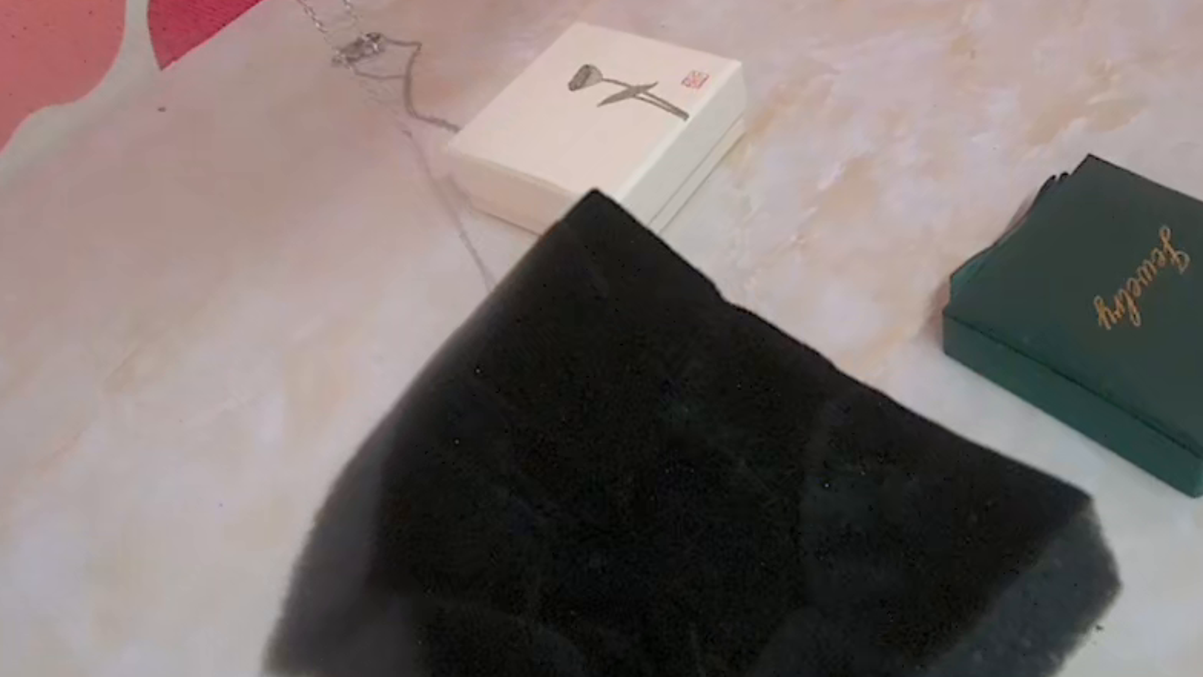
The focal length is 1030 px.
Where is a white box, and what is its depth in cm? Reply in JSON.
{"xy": [619, 115], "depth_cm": 39.9}
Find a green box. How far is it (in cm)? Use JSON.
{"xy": [1140, 307], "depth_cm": 30.8}
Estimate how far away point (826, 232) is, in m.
0.39
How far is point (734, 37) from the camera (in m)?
0.48
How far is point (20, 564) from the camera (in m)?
0.35
